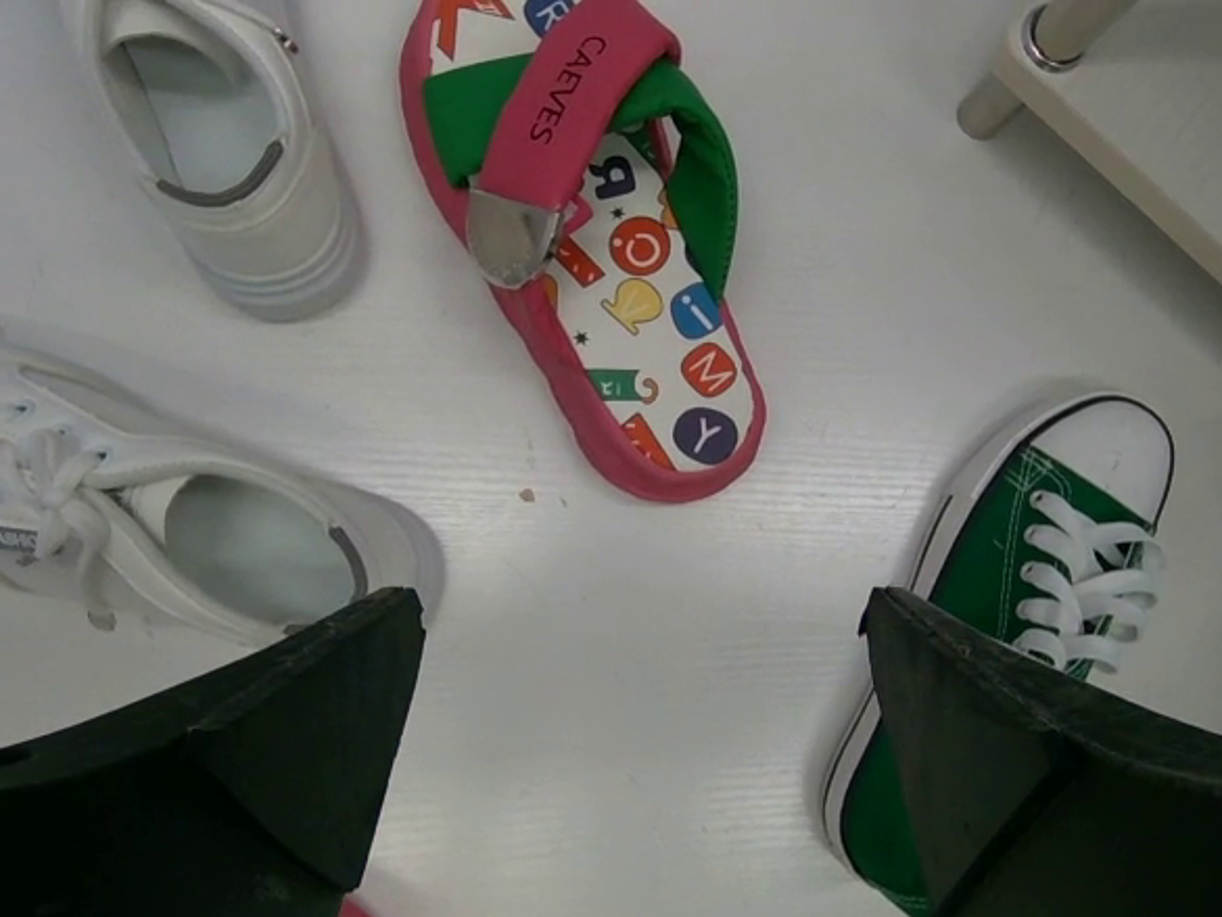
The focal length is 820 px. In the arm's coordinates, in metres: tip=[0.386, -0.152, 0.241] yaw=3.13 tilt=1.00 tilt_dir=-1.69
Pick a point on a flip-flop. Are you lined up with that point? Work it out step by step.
Flip-flop: pixel (539, 103)
Spot straight below the gripper: (580, 600)
Offset right in the image ≈ -0.019 m
Offset up in the image ≈ 0.185 m
Image right, in the arm's axes = (cos(yaw), sin(yaw)) = (cos(3.13), sin(3.13)) = (-1.000, 0.012)
Image up, in the arm's axes = (-sin(yaw), cos(yaw)) = (-0.012, -1.000)
Move = offset right × image right + offset up × image up = -0.019 × (-1.000, 0.012) + 0.185 × (-0.012, -1.000) = (0.017, -0.185) m
New position = tip + move = (0.386, -0.152) + (0.017, -0.185) = (0.403, -0.337) m
Distance to move = √(0.017² + (-0.185)²) = 0.186 m
Lined up (within 0.02 m)? 0.186 ≥ 0.02, so no
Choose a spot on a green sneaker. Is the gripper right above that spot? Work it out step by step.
Green sneaker: pixel (1041, 554)
Spot straight below the gripper: (580, 600)
Offset right in the image ≈ 0.197 m
Offset up in the image ≈ 0.017 m
Image right, in the arm's axes = (cos(yaw), sin(yaw)) = (cos(3.13), sin(3.13)) = (-1.000, 0.012)
Image up, in the arm's axes = (-sin(yaw), cos(yaw)) = (-0.012, -1.000)
Move = offset right × image right + offset up × image up = 0.197 × (-1.000, 0.012) + 0.017 × (-0.012, -1.000) = (-0.197, -0.015) m
New position = tip + move = (0.386, -0.152) + (-0.197, -0.015) = (0.189, -0.167) m
Distance to move = √((-0.197)² + (-0.015)²) = 0.198 m
Lined up (within 0.02 m)? 0.198 ≥ 0.02, so no
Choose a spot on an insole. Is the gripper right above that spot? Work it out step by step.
Insole: pixel (247, 544)
Spot straight below the gripper: (580, 600)
Offset right in the image ≈ -0.141 m
Offset up in the image ≈ 0.025 m
Image right, in the arm's axes = (cos(yaw), sin(yaw)) = (cos(3.13), sin(3.13)) = (-1.000, 0.012)
Image up, in the arm's axes = (-sin(yaw), cos(yaw)) = (-0.012, -1.000)
Move = offset right × image right + offset up × image up = -0.141 × (-1.000, 0.012) + 0.025 × (-0.012, -1.000) = (0.141, -0.027) m
New position = tip + move = (0.386, -0.152) + (0.141, -0.027) = (0.527, -0.179) m
Distance to move = √(0.141² + (-0.027)²) = 0.144 m
Lined up (within 0.02 m)? 0.144 ≥ 0.02, so no
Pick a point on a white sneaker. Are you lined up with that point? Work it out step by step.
White sneaker: pixel (197, 78)
Spot straight below the gripper: (580, 600)
Offset right in the image ≈ -0.160 m
Offset up in the image ≈ 0.215 m
Image right, in the arm's axes = (cos(yaw), sin(yaw)) = (cos(3.13), sin(3.13)) = (-1.000, 0.012)
Image up, in the arm's axes = (-sin(yaw), cos(yaw)) = (-0.012, -1.000)
Move = offset right × image right + offset up × image up = -0.160 × (-1.000, 0.012) + 0.215 × (-0.012, -1.000) = (0.157, -0.217) m
New position = tip + move = (0.386, -0.152) + (0.157, -0.217) = (0.543, -0.369) m
Distance to move = √(0.157² + (-0.217)²) = 0.268 m
Lined up (within 0.02 m)? 0.268 ≥ 0.02, so no
